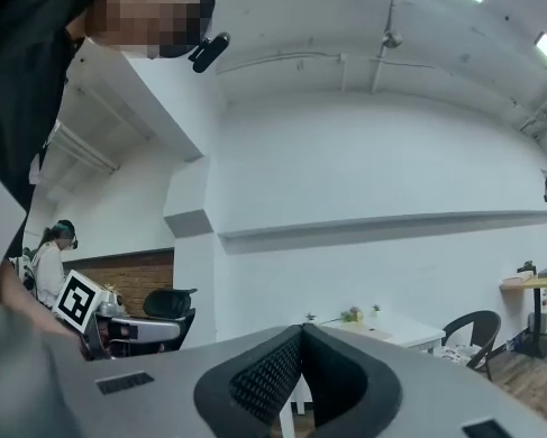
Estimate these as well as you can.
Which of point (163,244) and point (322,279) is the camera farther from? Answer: point (163,244)
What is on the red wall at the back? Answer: The big back wall is white, not red.
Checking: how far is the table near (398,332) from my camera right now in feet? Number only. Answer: 1.9
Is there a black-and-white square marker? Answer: Yes, a black-and-white square marker is at the left.
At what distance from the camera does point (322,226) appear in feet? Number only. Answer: 4.3
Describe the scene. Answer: This is a wide, distorted view of a bright room with high white walls and a white ceiling, with a grey surface and a dark gripper part in the foreground. A person in dark clothing leans in at the upper left, and another person in a light top is farther back. There is a black-and-white square marker at the left, and a white table, a dark chair and a wooden-topped table toward the right.
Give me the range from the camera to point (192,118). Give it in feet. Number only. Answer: 4.3
